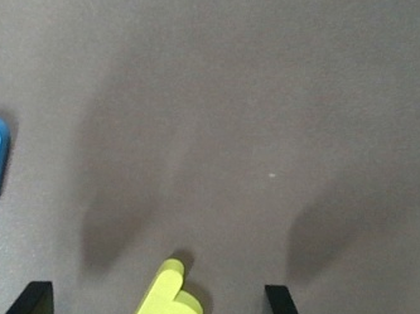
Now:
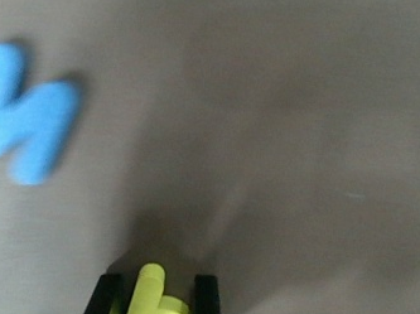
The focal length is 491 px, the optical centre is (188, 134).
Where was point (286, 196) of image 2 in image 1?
[213, 188]
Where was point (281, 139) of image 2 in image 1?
[199, 138]
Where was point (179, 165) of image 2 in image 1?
[112, 176]
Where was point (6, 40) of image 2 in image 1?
out of view
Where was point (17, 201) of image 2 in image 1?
out of view
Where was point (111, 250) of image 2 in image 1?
[65, 262]
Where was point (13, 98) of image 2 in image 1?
out of view
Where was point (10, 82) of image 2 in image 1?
out of view
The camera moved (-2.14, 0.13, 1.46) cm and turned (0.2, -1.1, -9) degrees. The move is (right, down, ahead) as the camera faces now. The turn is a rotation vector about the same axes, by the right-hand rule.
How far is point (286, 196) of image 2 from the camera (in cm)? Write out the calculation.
Same point in image 1: (213, 188)
Lens distortion: small
Corrected for the turn = (213, 188) rotated by (-0.2, 1.1, 9) degrees = (214, 194)
Shift in x = 214 - 286 = -72 px
Pixels from centre = 214 - 188 = 26 px
Depth = (focal length × move right - pixels from centre × move ahead) / shift = (491 × (-2.14) - 26 × 1.46) / (-72) = (-1050.74 - 37.96) / (-72) = -1088.7 / (-72) = 15.1 cm
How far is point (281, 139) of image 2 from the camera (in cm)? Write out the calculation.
Same point in image 1: (199, 138)
Lens distortion: small
Corrected for the turn = (199, 138) rotated by (-0.2, 1.1, 9) degrees = (208, 142)
Shift in x = 208 - 281 = -73 px
Pixels from centre = 208 - 188 = 20 px
Depth = (focal length × move right - pixels from centre × move ahead) / shift = (491 × (-2.14) - 20 × 1.46) / (-73) = (-1050.74 - 29.2) / (-73) = -1079.94 / (-73) = 14.8 cm
